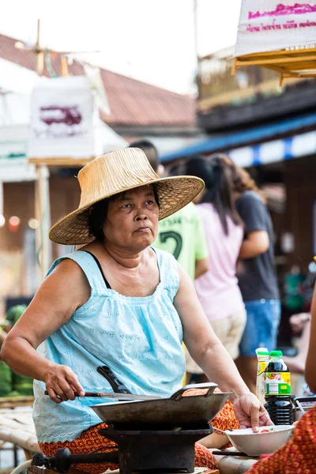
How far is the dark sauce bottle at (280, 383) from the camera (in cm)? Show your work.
Edges: (274, 350), (280, 425)
Real size ≈ 29.9 cm
Size in pixels = sqrt((280 - 274)^2 + (425 - 350)^2) = 75 px
Focal length ≈ 1270 px
Distance = focal length * real size / size in pixels = 1270 * 29.9 / 75 = 506.3 cm
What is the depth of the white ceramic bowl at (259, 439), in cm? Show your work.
Edges: (225, 433), (294, 426)
Real size ≈ 23.6 cm
Size in pixels = sqrt((294 - 225)^2 + (433 - 426)^2) = 69 px
Distance = focal length * real size / size in pixels = 1270 * 23.6 / 69 = 434.4 cm
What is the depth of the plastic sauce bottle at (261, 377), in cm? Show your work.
Edges: (262, 347), (262, 404)
Real size ≈ 23.8 cm
Size in pixels = 404 - 347 = 57 px
Distance = focal length * real size / size in pixels = 1270 * 23.8 / 57 = 530.3 cm
